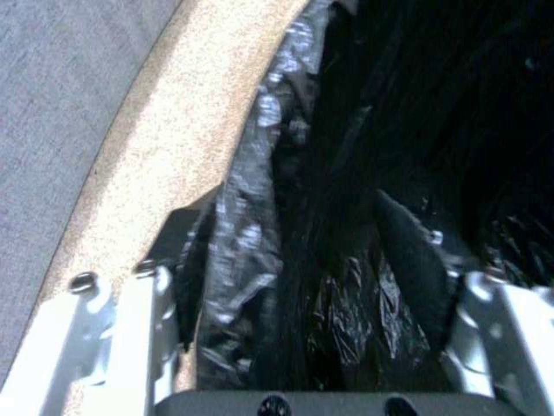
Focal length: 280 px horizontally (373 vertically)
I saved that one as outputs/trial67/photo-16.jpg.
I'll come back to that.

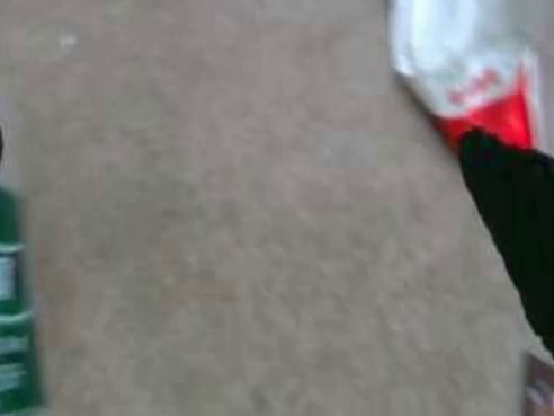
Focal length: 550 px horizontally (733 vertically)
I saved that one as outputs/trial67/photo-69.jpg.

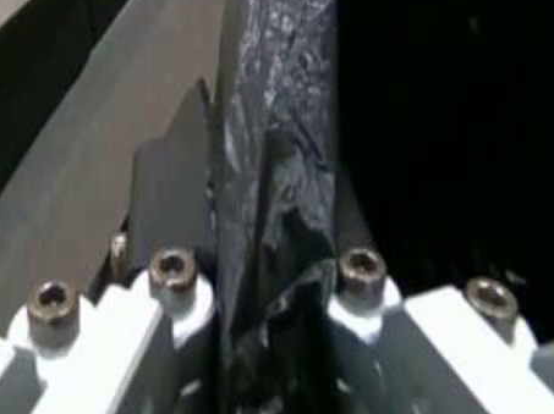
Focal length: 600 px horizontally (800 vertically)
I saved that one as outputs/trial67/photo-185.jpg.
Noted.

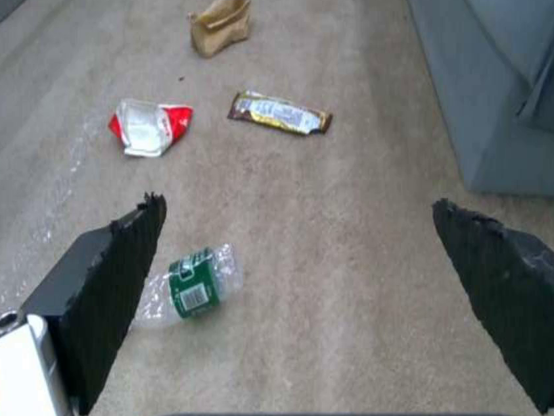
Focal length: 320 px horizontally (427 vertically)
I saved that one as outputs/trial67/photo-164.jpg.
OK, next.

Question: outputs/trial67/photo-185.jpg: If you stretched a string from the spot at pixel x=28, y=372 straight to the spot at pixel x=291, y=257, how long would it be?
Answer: Around 0.041 m

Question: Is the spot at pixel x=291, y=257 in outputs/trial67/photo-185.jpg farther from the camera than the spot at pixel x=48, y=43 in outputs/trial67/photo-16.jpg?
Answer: No

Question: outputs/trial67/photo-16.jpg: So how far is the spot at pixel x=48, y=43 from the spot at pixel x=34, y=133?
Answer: Around 0.071 m

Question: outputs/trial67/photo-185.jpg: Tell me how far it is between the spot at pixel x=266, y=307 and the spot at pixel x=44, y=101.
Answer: Around 0.441 m

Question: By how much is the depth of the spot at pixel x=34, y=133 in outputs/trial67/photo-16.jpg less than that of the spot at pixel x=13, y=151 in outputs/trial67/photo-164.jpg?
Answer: 0.358 m

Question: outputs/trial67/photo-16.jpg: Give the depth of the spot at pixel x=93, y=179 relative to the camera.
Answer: Around 0.378 m

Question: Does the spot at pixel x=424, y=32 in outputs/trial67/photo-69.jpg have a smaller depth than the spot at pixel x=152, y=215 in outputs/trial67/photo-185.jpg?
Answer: No

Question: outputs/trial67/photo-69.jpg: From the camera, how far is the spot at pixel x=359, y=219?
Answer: Around 0.308 m

